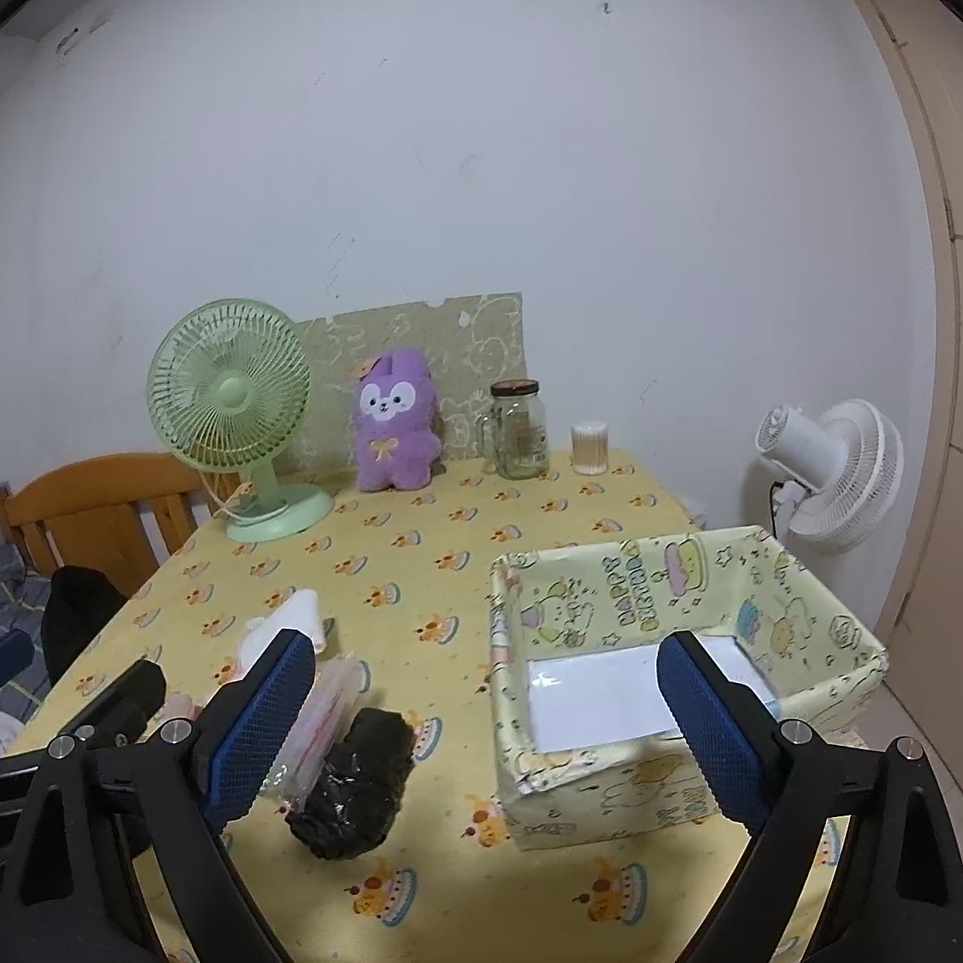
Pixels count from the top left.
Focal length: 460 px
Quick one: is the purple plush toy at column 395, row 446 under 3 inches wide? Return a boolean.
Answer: False
